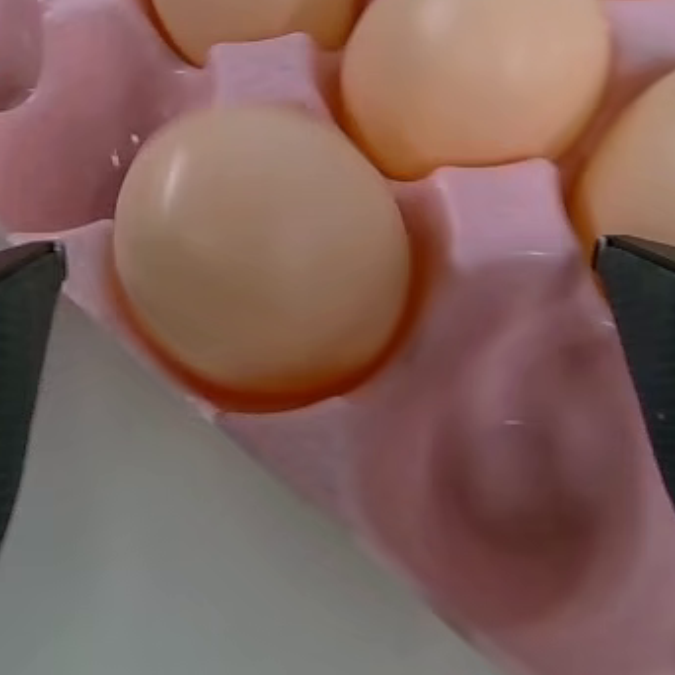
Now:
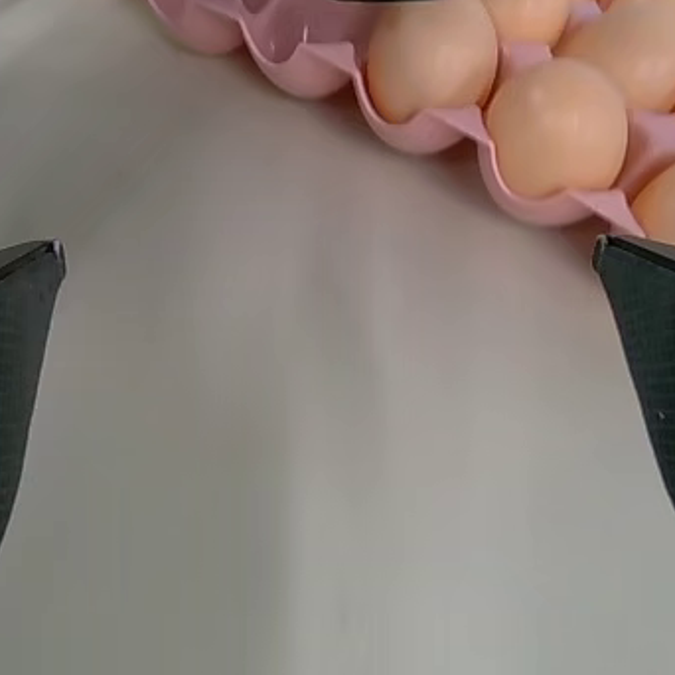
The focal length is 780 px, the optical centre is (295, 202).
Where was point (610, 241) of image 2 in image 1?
on the gripper
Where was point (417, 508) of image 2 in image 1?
out of view
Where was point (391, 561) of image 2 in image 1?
out of view
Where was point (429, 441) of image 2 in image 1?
out of view
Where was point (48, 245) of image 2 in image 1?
on the gripper
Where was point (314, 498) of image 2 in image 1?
out of view
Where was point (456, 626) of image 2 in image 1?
out of view
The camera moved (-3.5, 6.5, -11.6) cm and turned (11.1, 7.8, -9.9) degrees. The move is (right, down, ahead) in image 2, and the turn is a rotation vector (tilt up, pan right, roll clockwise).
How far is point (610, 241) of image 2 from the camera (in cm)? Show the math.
Match in image 1: it moves with the camera, so can't triangulate
Depth by eye ≈ 10.3 cm
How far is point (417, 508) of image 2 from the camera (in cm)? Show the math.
Match in image 1: out of view, so can't triangulate
Depth by eye ≈ 18.2 cm
